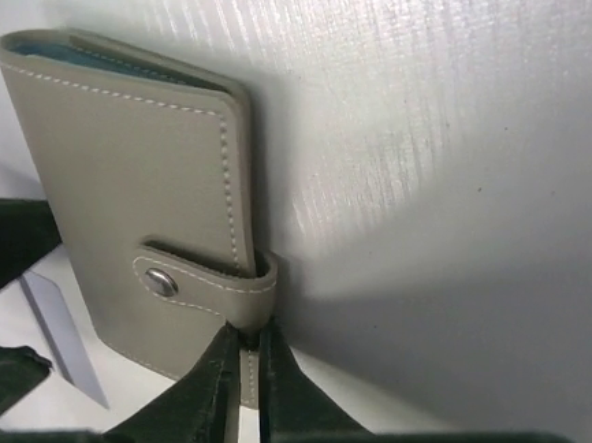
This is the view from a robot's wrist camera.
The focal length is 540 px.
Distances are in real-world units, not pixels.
[INFO] point (25, 259) to point (354, 181) straight line: 0.154m
[INFO] measured depth of point (25, 259): 0.206m
[INFO] closer to camera (point (145, 356) vs point (429, 219)): point (429, 219)
[INFO] point (259, 335) depth: 0.137m
[INFO] camera range to point (354, 181): 0.110m
[INFO] point (317, 427) z-depth: 0.077m
[INFO] distance camera to point (88, 56): 0.128m
